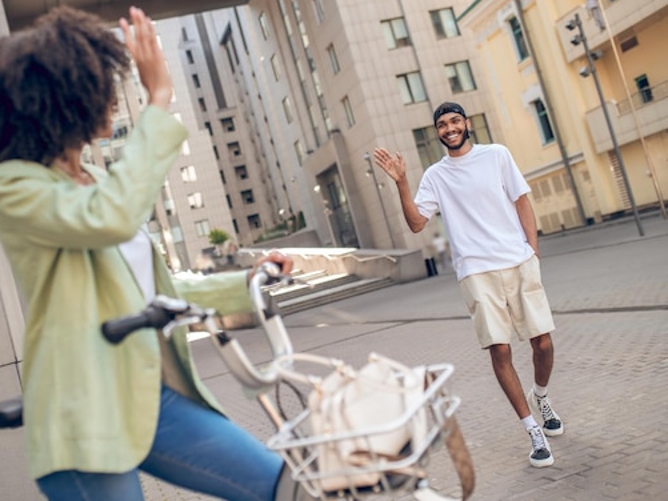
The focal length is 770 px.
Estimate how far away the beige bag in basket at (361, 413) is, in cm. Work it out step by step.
Edge pixels: (372, 352), (372, 485)
Actual size ≈ 28.5 cm
Size in the image = 485 - 352 = 133 px
Depth = focal length · actual size / size in the image = 770 · 28.5 / 133 = 165.0 cm
